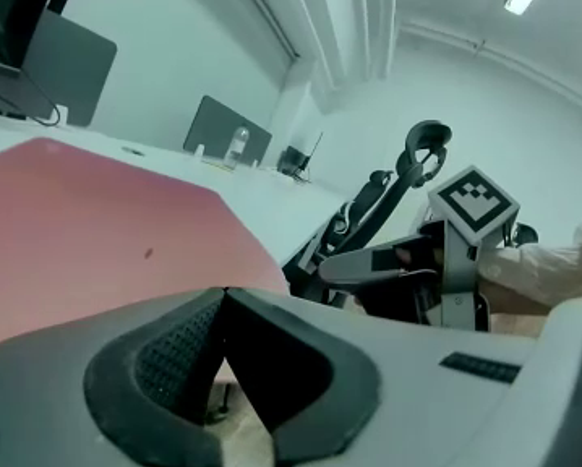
[request] does the spot at pixel (394, 120) exceed 210 in in distance from the camera
[A] No [B] Yes
[reply] A
[request] does the spot at pixel (376, 161) exceed 220 in in distance from the camera
[A] No [B] Yes
[reply] A
[request] does the spot at pixel (443, 198) exceed 5.9 in in distance from the camera
[A] No [B] Yes
[reply] B
[request] does the mat @ (42, 240) exceed 12 in in distance from the camera
[A] No [B] Yes
[reply] A
[request] does the spot at pixel (334, 180) exceed 50 in in distance from the camera
[A] Yes [B] No
[reply] A
[request] does the spot at pixel (206, 229) exceed 10 in in distance from the camera
[A] No [B] Yes
[reply] B
[request] What is the distance between the mat @ (42, 240) and the spot at pixel (394, 120), measured point to point?
[A] 63 in [B] 32 in [C] 122 in
[reply] C
